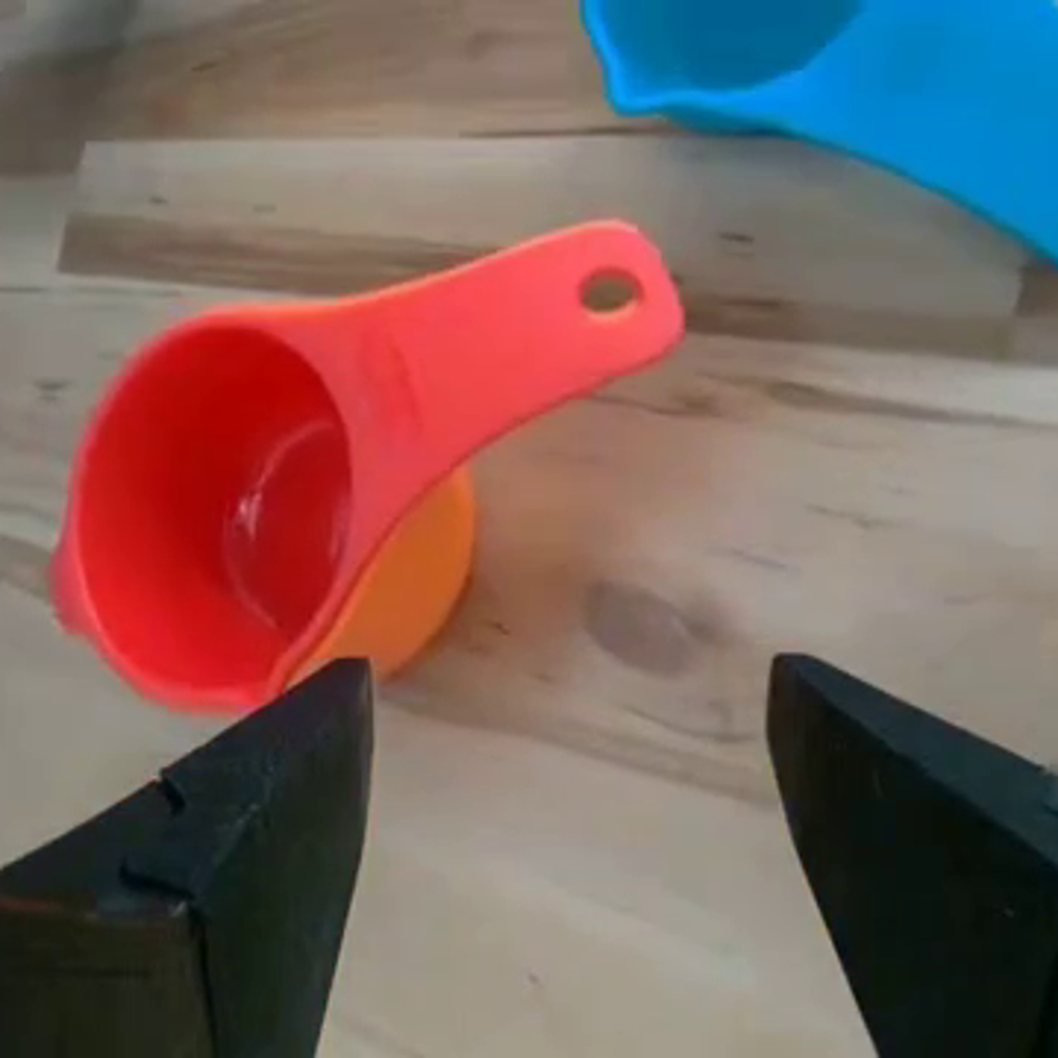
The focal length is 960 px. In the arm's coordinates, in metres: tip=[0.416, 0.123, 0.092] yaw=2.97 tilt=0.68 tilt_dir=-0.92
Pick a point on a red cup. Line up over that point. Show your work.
Red cup: at (268, 515)
Spot straight below the gripper: (789, 661)
Error right in the image ≈ -0.121 m
Error up in the image ≈ 0.034 m
Image right, in the arm's axes = (cos(yaw), sin(yaw)) = (cos(2.97), sin(2.97)) = (-0.985, 0.171)
Image up, in the arm's axes = (-sin(yaw), cos(yaw)) = (-0.171, -0.985)
Move = error right × image right + error up × image up = -0.121 × (-0.985, 0.171) + 0.034 × (-0.171, -0.985) = (0.113, -0.054) m
Goal = tip + move = (0.416, 0.123) + (0.113, -0.054) = (0.529, 0.069) m
Length of the move = √(0.113² + (-0.054)²) = 0.125 m
Lined up before the move (within 0.02 m)? 0.125 ≥ 0.02, so no
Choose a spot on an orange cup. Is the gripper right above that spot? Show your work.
Orange cup: at (412, 574)
Spot straight below the gripper: (789, 661)
Error right in the image ≈ -0.070 m
Error up in the image ≈ 0.017 m
Image right, in the arm's axes = (cos(yaw), sin(yaw)) = (cos(2.97), sin(2.97)) = (-0.985, 0.171)
Image up, in the arm's axes = (-sin(yaw), cos(yaw)) = (-0.171, -0.985)
Move = error right × image right + error up × image up = -0.070 × (-0.985, 0.171) + 0.017 × (-0.171, -0.985) = (0.066, -0.029) m
Goal = tip + move = (0.416, 0.123) + (0.066, -0.029) = (0.482, 0.094) m
Length of the move = √(0.066² + (-0.029)²) = 0.072 m
Lined up (within 0.02 m)? 0.072 ≥ 0.02, so no
